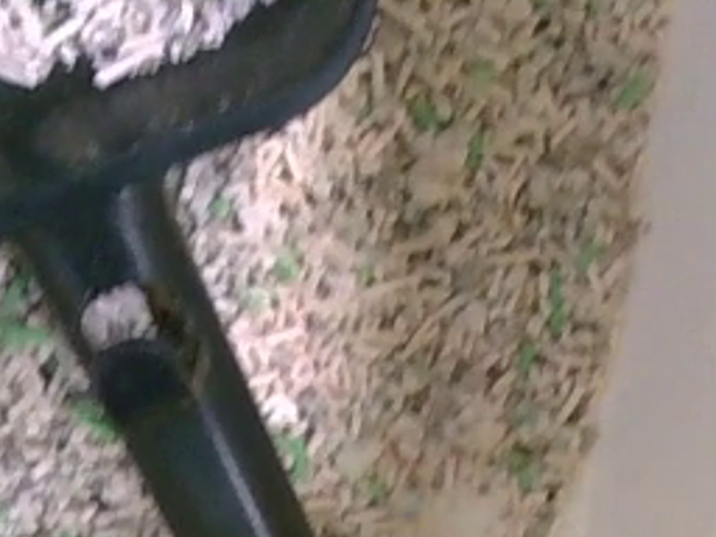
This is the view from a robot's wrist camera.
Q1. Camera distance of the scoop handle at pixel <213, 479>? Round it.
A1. Approximately 7 in.

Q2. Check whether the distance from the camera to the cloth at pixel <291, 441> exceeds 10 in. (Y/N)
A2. No cloth in view.

